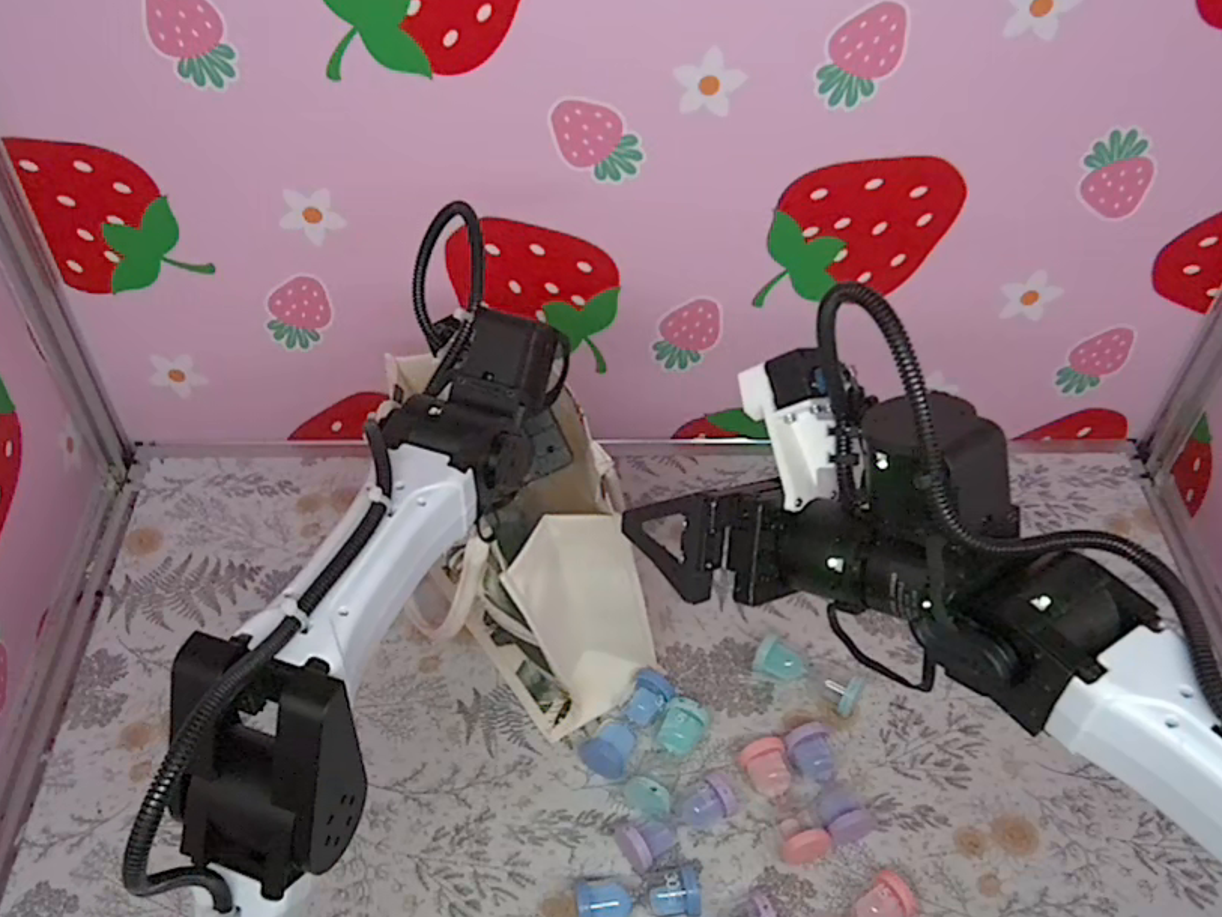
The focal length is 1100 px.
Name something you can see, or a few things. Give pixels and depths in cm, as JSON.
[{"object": "teal hourglass", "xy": [846, 701], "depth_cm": 99.6}, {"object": "blue hourglass near bag", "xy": [650, 693], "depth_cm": 101.0}]
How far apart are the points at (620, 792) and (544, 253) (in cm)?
52.8
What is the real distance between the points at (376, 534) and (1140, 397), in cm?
96.0
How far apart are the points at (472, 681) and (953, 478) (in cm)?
60.3
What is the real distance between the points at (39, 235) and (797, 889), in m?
0.922
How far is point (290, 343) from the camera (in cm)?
116.8
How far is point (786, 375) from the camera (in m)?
0.640
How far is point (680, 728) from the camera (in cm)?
97.7
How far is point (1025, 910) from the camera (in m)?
0.904
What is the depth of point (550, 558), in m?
0.880
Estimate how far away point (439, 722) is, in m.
1.017
